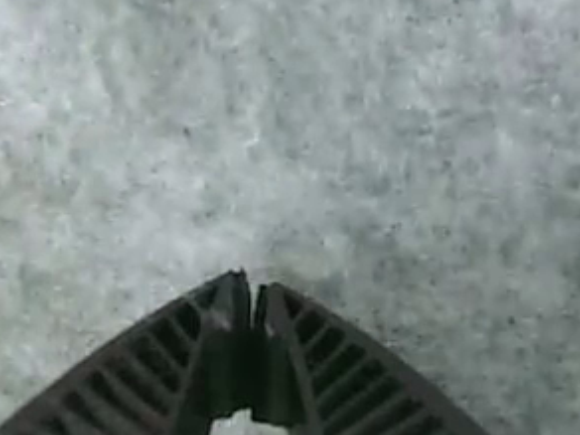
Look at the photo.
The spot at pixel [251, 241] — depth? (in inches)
It's roughly 5.5 inches from the lens.
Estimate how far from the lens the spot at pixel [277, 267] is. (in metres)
Depth: 0.138 metres.
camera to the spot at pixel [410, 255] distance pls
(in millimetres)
Roughly 136 millimetres from the viewpoint.
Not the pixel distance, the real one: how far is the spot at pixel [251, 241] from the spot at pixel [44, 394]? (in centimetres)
4.4 centimetres
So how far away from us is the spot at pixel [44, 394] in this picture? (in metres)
0.104 metres from the camera.
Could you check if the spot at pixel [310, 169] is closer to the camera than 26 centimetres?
Yes.
